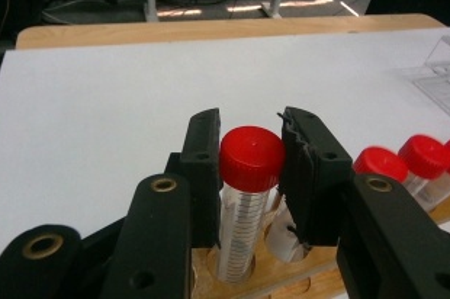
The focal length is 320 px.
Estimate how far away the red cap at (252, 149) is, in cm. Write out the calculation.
Physical span: about 2.1 cm
Edges: (242, 191), (258, 127)
Apparent span = sqrt((258 - 242)^2 + (191 - 127)^2) = 66 px
Distance from the camera = focal length * physical span / apparent span = 320 * 2.1 / 66 = 10.2 cm
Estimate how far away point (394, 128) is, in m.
0.366
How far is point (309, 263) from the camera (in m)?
0.151
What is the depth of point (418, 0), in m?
1.342
